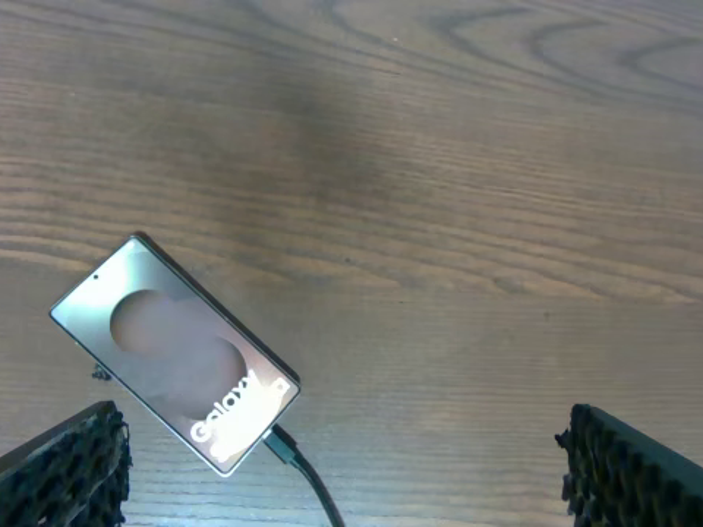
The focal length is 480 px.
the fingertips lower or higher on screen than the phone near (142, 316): lower
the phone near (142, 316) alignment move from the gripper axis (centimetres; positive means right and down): [-15.0, 10.6]
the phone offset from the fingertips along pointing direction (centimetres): 20.8
